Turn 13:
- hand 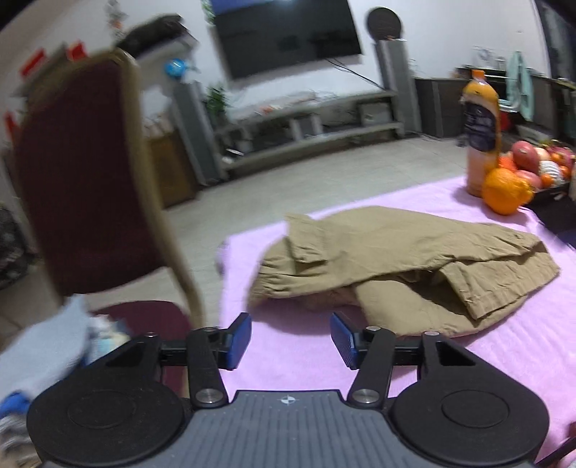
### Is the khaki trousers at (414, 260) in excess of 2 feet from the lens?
No

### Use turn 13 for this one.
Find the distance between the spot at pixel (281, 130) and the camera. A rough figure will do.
7 feet

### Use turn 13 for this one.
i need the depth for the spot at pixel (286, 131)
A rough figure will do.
7 feet

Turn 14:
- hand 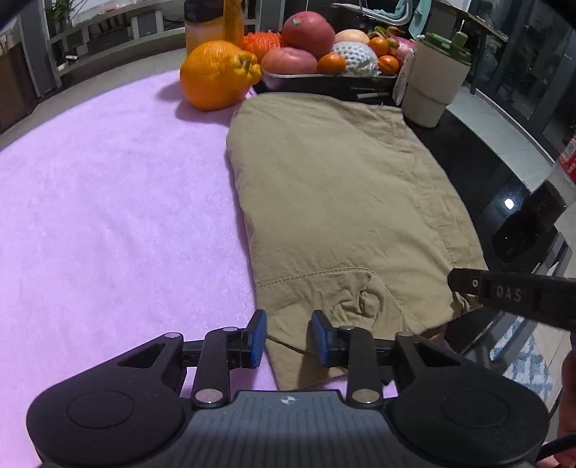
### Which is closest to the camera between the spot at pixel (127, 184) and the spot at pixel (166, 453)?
The spot at pixel (166, 453)

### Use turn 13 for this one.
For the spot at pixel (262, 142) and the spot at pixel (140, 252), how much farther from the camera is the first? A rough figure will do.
6 feet

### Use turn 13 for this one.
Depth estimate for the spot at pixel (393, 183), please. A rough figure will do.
5 feet

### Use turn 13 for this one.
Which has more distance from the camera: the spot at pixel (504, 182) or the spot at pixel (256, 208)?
The spot at pixel (256, 208)

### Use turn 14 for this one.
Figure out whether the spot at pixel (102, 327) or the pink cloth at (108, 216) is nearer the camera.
The spot at pixel (102, 327)

